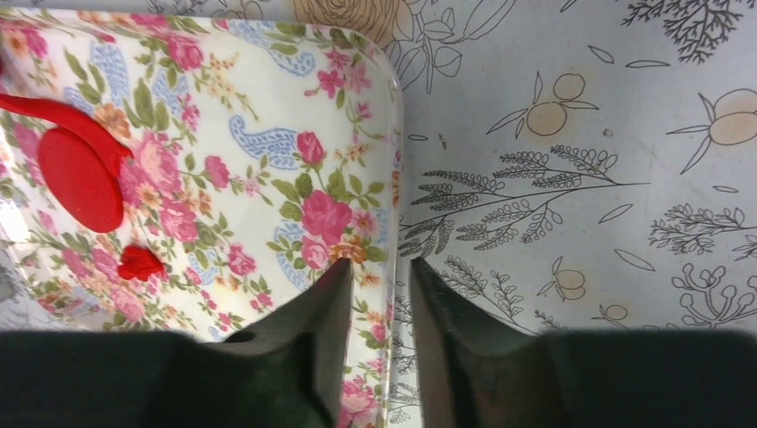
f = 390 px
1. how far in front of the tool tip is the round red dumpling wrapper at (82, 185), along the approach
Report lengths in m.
0.073 m.
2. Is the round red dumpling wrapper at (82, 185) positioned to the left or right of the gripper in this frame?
Left.
